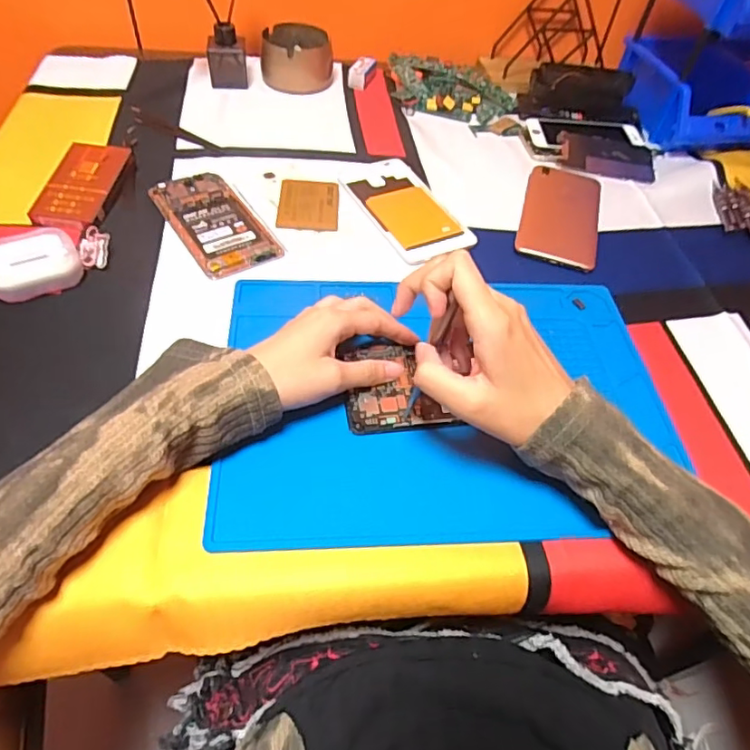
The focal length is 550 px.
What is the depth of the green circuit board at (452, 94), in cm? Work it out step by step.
Opposite edges: (389, 76), (516, 104)
True size across the line of sight: about 16.0 cm
Size in pixels = sqrt((516 - 389)^2 + (104 - 76)^2) = 130 px
Distance from the camera = focal length * true size / size in pixels = 550 * 16.0 / 130 = 67.7 cm
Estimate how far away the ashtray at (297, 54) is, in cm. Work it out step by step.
Opposite edges: (260, 57), (332, 57)
True size across the line of sight: about 8.8 cm
Size in pixels = 332 - 260 = 72 px
Distance from the camera = focal length * true size / size in pixels = 550 * 8.8 / 72 = 67.2 cm
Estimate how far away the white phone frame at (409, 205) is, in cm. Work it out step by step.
Opposite edges: (340, 177), (477, 241)
True size across the line of sight: about 14.7 cm
Size in pixels = sqrt((477 - 340)^2 + (241 - 177)^2) = 151 px
Distance from the camera = focal length * true size / size in pixels = 550 * 14.7 / 151 = 53.5 cm
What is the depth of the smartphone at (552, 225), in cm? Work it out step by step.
Opposite edges: (572, 172), (552, 262)
True size across the line of sight: about 9.2 cm
Size in pixels = sqrt((572 - 552)^2 + (262 - 172)^2) = 92 px
Distance from the camera = focal length * true size / size in pixels = 550 * 9.2 / 92 = 55.0 cm
